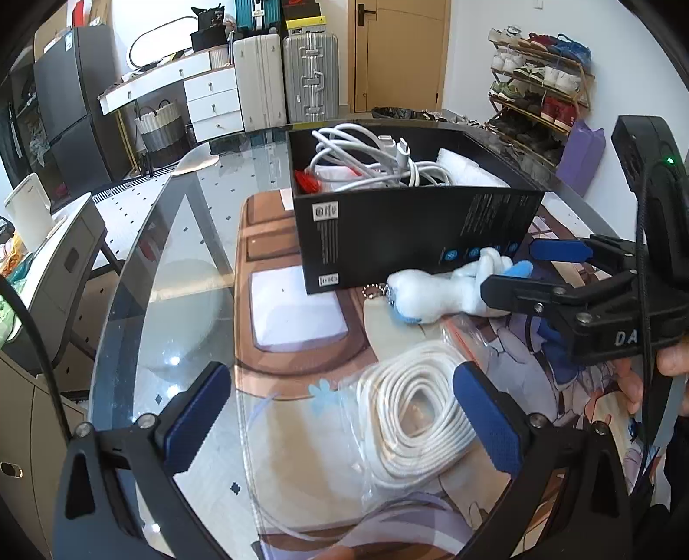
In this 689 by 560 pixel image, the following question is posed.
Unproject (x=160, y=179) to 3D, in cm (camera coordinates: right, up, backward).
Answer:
(-116.8, 64.8, -131.1)

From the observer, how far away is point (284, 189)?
0.266 metres

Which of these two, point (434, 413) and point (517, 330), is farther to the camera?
point (517, 330)

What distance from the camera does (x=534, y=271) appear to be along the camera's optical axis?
195 millimetres

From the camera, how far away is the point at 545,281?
0.106 metres

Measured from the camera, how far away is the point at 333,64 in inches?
50.55

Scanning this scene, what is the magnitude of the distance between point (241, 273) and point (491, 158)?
9.03 inches

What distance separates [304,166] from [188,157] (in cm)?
32.0

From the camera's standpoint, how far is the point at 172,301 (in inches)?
6.88

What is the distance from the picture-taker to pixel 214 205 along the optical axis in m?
0.262

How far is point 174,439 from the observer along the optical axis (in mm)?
56

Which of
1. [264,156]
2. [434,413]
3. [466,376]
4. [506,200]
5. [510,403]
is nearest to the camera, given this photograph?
[510,403]

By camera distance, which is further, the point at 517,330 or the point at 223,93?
the point at 223,93

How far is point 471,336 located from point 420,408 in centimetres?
6.0

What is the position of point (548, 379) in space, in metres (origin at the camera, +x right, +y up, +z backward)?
(0.136, -0.065, -0.130)

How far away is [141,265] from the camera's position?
202 mm

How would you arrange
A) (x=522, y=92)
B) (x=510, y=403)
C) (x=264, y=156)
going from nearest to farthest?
(x=510, y=403), (x=264, y=156), (x=522, y=92)

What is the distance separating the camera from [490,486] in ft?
0.302

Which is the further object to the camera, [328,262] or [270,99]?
[270,99]

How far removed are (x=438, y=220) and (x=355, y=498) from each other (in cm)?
15.7

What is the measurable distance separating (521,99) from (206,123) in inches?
79.50

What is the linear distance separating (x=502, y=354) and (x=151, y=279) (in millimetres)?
281

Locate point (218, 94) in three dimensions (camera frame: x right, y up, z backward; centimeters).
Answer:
(-80.0, 118.8, -125.2)
